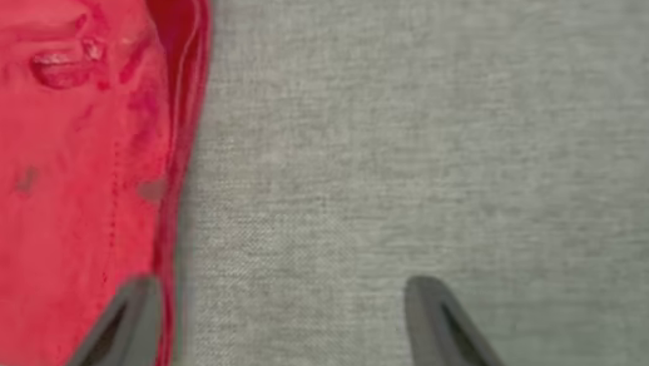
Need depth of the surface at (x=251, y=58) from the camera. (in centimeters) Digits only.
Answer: 15.8
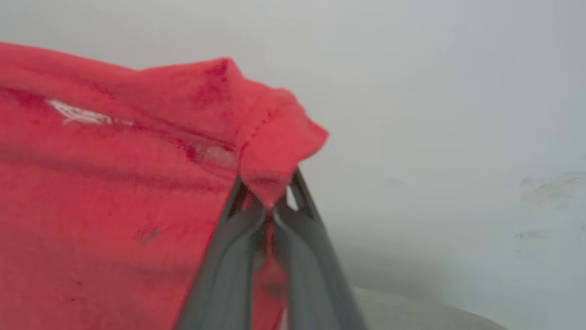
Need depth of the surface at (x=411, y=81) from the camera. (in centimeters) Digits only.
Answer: 43.6
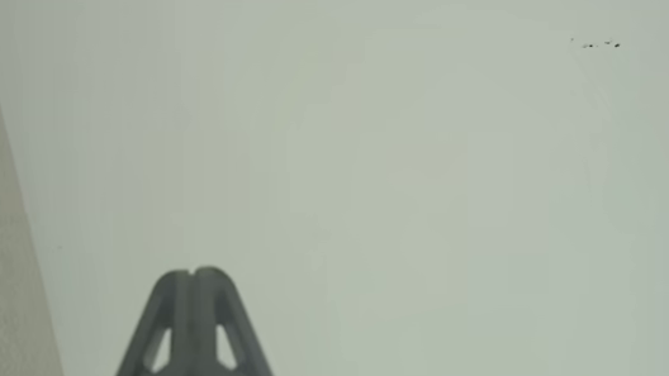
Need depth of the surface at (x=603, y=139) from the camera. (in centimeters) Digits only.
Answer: 71.3
